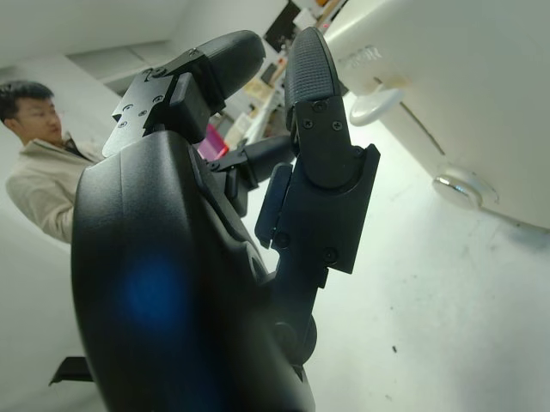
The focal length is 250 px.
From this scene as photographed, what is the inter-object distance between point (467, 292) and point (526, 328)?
0.144 ft

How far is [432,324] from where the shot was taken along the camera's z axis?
0.686 feet

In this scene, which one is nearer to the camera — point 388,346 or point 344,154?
point 344,154

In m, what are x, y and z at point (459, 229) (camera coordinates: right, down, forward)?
(0.180, 0.029, 0.240)

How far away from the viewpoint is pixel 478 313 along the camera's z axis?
7.47 inches

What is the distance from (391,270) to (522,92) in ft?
0.655

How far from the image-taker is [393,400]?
0.198 metres

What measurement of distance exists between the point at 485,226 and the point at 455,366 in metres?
0.121

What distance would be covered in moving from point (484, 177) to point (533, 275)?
0.079m

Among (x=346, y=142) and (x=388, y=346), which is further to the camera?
(x=388, y=346)

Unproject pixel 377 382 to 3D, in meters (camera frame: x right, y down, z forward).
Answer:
(0.092, 0.155, 0.214)

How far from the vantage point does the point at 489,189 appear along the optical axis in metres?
0.185

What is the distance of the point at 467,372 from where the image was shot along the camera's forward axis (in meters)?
0.173

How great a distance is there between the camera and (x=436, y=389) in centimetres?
18.2

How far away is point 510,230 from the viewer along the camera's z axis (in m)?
0.207

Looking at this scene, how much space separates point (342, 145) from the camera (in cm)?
7.6

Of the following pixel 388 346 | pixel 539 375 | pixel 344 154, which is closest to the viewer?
pixel 344 154

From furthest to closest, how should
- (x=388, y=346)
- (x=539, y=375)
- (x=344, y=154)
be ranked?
(x=388, y=346) → (x=539, y=375) → (x=344, y=154)

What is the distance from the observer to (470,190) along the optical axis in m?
0.185

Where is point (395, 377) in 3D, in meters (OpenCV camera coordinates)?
(0.104, 0.145, 0.206)

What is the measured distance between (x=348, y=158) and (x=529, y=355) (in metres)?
0.196

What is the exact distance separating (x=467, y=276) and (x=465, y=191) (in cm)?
7.7

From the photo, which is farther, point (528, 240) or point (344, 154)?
point (528, 240)
